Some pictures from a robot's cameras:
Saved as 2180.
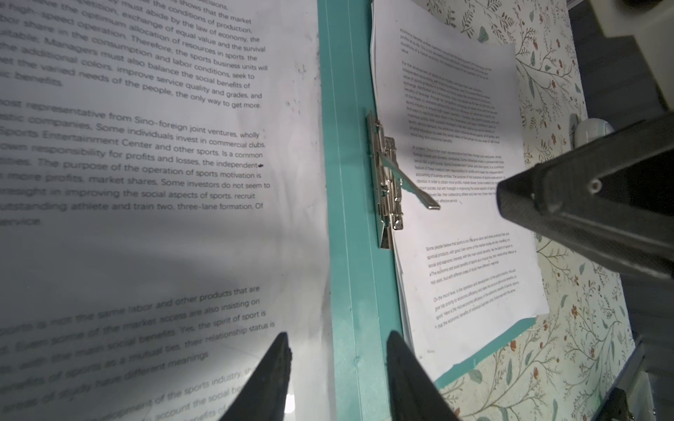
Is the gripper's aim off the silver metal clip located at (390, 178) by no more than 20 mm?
nope
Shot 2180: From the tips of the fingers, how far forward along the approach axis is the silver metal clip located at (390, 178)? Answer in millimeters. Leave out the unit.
108
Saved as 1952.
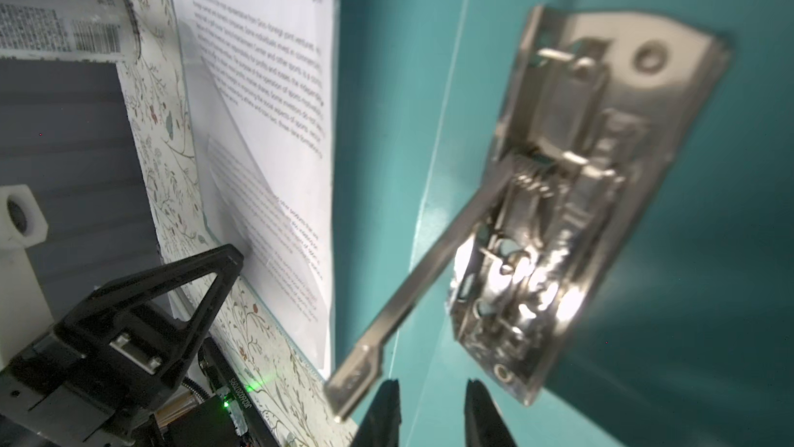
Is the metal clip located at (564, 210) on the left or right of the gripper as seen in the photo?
right
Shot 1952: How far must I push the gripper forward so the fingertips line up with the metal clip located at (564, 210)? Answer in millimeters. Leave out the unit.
5
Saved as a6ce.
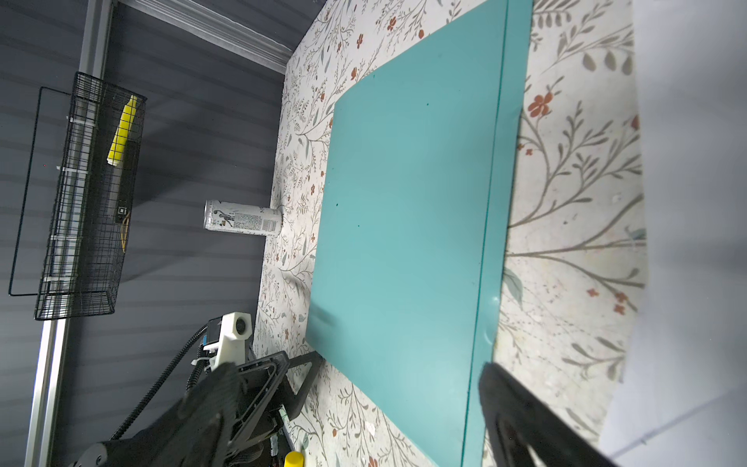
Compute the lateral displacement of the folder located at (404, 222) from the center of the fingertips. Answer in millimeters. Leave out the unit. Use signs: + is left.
-42
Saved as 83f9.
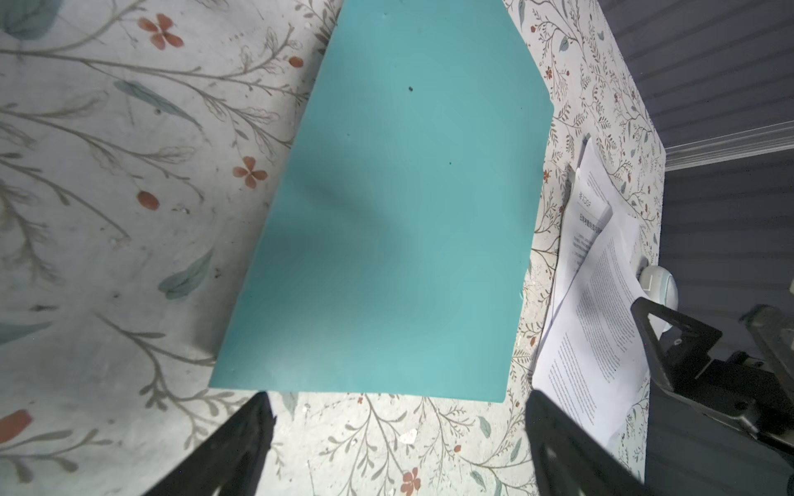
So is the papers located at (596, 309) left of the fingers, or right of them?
right
